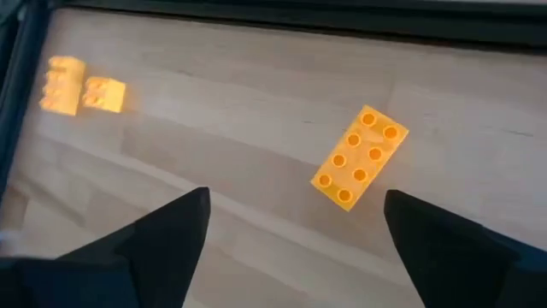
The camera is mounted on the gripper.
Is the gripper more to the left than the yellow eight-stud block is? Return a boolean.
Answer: true
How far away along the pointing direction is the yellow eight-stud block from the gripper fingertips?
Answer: roughly 7.1 cm
